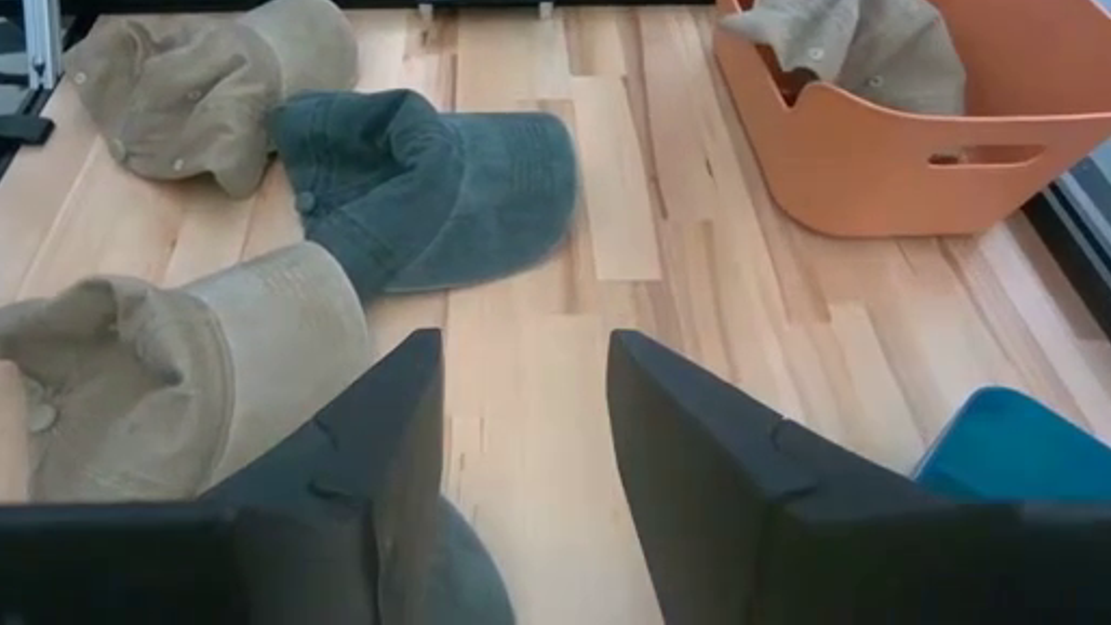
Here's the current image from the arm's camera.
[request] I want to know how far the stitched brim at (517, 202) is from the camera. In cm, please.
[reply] 44.0 centimetres.
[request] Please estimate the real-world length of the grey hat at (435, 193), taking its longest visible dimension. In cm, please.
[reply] 18.6 centimetres.
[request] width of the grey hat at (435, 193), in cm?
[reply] 12.3 centimetres.
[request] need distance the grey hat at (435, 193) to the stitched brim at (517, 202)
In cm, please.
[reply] 5.4 centimetres.
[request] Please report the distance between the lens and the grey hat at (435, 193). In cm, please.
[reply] 42.0 centimetres.
